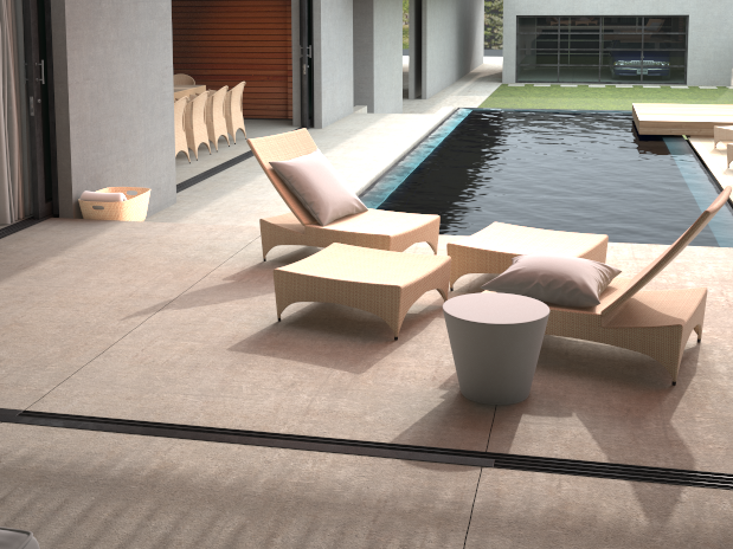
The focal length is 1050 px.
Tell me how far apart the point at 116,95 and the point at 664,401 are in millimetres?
5943

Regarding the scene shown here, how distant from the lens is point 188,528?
3641 mm

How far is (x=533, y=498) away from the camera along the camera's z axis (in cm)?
385

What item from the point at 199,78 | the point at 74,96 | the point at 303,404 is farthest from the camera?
the point at 199,78

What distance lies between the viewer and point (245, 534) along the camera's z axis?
361 cm

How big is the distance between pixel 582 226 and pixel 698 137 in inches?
254

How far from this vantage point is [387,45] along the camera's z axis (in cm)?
2141

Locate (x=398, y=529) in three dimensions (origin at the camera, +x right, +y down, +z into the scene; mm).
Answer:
(104, 836, 3638)

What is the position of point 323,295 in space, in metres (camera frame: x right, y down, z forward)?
(-0.23, 0.11, 5.68)

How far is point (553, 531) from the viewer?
143 inches

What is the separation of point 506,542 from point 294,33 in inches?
527

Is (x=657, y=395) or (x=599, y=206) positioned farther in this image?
(x=599, y=206)

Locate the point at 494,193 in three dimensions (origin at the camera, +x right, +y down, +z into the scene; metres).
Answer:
(1.36, -0.86, 11.12)

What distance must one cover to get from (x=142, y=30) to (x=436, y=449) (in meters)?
6.45

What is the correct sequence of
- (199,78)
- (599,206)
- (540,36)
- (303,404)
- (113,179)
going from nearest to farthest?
(303,404), (113,179), (599,206), (199,78), (540,36)

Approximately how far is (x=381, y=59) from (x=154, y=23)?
11545 mm

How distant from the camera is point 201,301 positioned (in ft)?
20.5

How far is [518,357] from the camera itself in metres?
4.63

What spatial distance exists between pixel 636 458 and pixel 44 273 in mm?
4148

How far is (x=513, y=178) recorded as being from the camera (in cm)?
1198

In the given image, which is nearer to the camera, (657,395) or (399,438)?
(399,438)

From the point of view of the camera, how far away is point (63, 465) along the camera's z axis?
409cm
